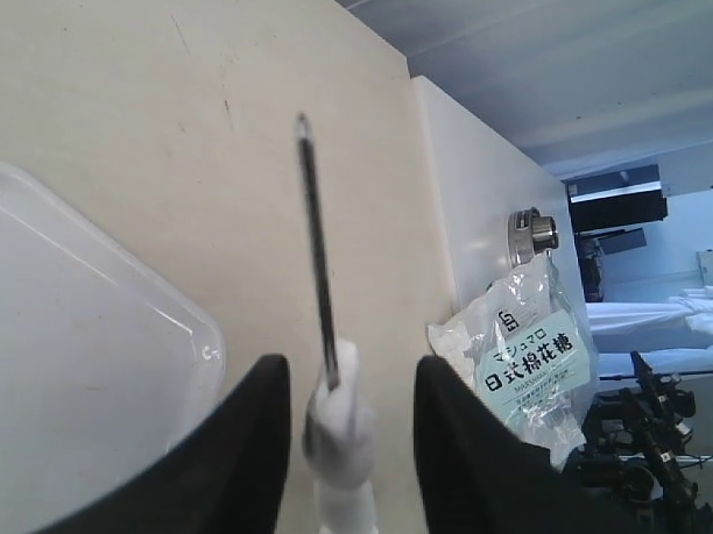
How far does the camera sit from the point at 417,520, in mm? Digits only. 620
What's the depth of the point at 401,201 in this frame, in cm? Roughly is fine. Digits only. 74
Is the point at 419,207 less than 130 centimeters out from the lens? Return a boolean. True
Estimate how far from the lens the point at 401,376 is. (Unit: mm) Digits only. 642
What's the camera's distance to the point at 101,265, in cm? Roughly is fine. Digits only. 31
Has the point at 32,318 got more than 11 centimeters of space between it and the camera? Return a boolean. True
